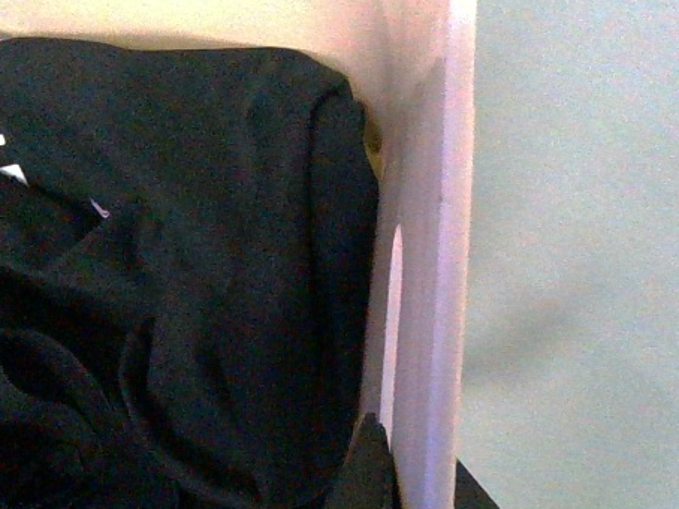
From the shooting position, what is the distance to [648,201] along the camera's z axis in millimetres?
306

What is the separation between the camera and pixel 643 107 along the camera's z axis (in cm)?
31.0

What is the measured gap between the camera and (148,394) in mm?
198

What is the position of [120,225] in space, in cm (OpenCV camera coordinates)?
(-7.7, -1.0, 21.0)

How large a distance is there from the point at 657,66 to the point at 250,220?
24.2cm

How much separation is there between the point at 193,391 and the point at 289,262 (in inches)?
2.03

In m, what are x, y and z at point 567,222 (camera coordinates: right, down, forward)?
(0.116, -0.016, 0.307)

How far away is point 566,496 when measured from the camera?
0.295m

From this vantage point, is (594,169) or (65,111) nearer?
(65,111)

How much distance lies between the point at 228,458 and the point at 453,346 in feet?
0.456

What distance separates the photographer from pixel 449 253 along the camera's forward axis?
6.8 centimetres

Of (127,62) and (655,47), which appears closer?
(127,62)

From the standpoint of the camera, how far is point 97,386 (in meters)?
0.215

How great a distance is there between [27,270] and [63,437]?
2.50 inches

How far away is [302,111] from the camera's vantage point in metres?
0.193

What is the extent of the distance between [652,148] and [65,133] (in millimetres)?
274

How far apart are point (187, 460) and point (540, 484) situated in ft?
0.628

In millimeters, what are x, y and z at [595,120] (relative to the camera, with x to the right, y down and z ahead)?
(131, -68, 311)

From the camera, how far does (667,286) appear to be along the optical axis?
0.990 feet

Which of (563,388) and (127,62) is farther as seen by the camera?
(563,388)

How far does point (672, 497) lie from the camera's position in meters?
0.291
